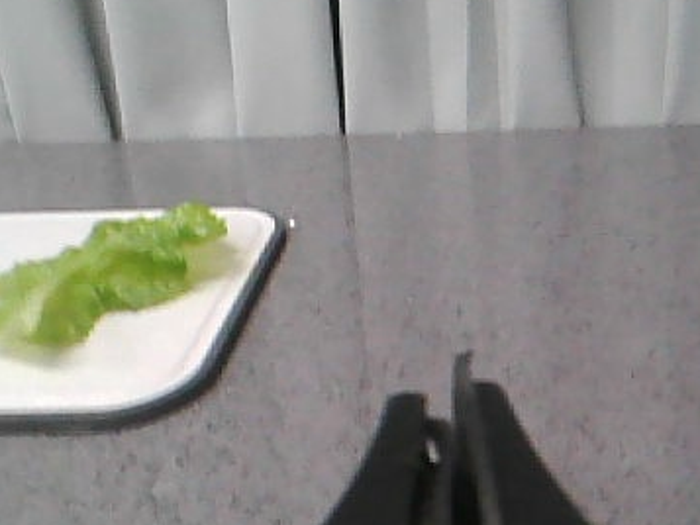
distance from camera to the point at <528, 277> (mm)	534
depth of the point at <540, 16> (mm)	742
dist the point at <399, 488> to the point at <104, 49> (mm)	788
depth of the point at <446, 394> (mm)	431
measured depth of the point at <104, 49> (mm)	823
